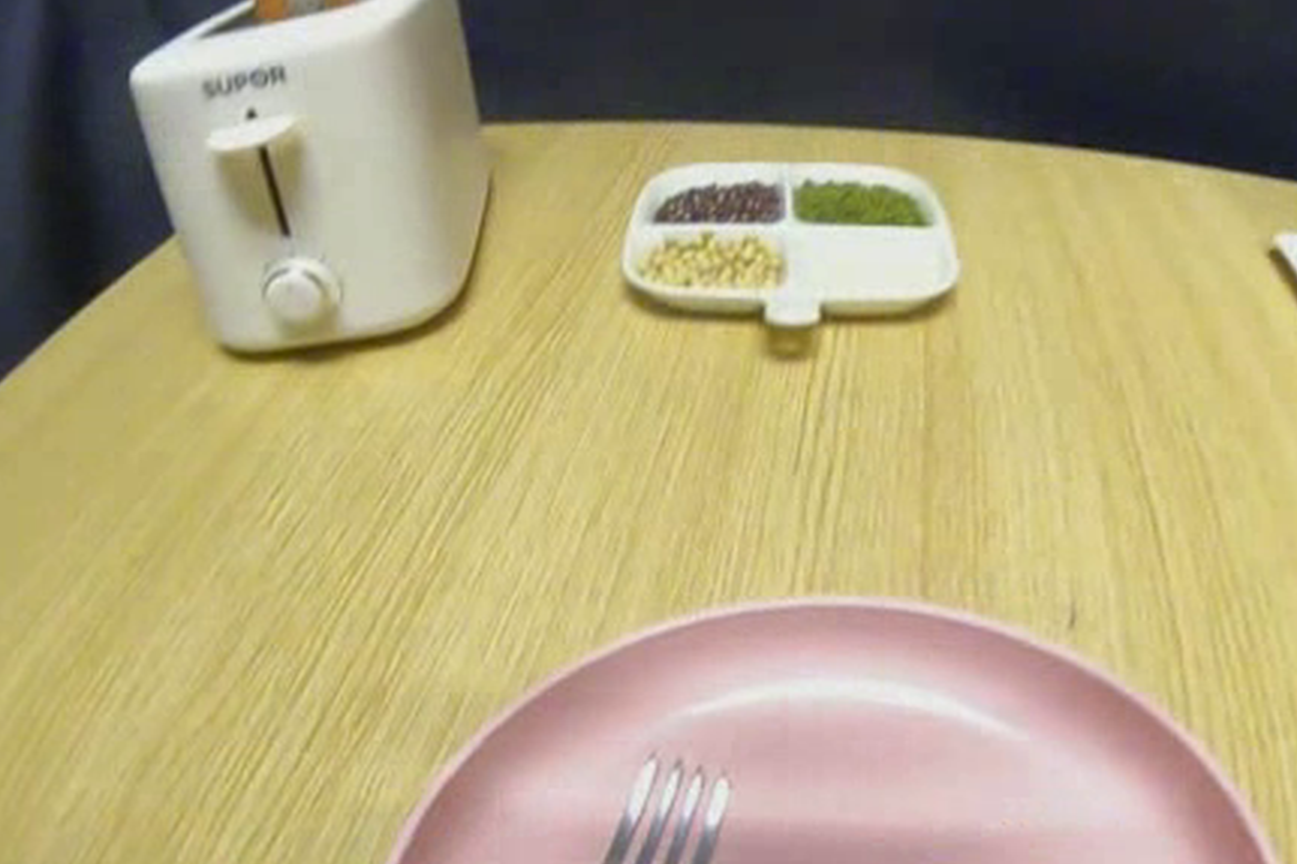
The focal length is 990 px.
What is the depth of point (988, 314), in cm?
44.0
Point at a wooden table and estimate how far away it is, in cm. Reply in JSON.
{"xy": [160, 597], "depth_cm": 32.0}
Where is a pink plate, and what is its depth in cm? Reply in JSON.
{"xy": [1096, 808], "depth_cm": 22.8}
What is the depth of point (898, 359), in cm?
41.4
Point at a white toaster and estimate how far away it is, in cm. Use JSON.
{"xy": [314, 161], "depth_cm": 37.1}
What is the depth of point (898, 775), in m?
0.243
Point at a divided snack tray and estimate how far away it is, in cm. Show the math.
Position in the image: (795, 239)
Endpoints: (621, 246), (955, 246)
Size in pixels = 955 - 621 = 334 px
Physical size ≈ 16.8 cm
Distance from the camera = focal length × physical size / size in pixels = 990 × 16.8 / 334 = 49.8 cm
